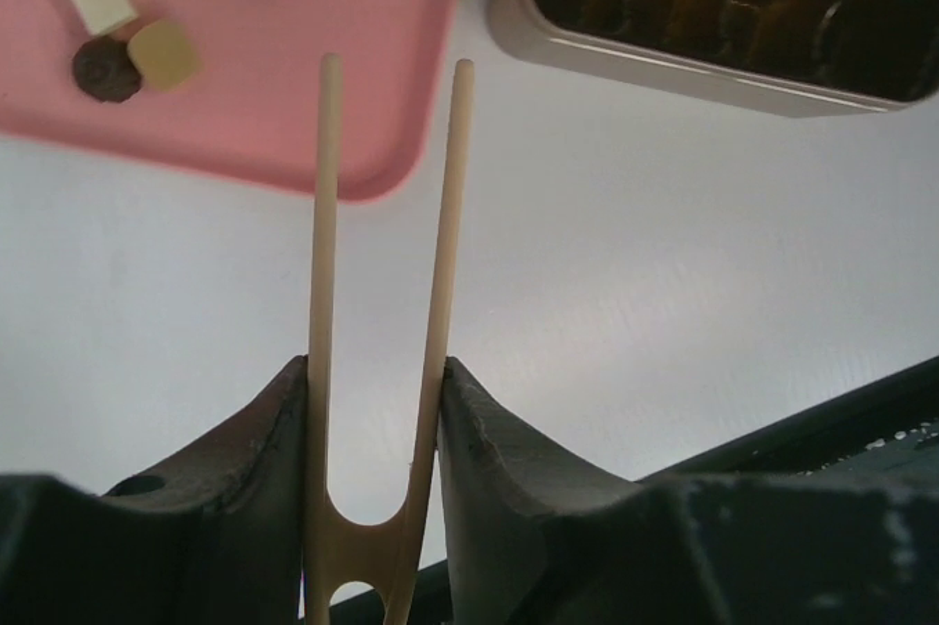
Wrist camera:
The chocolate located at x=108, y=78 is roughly 2.5 cm across.
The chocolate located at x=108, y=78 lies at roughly 25.9 cm from the camera.
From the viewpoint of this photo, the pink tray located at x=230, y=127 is 28.2 cm away.
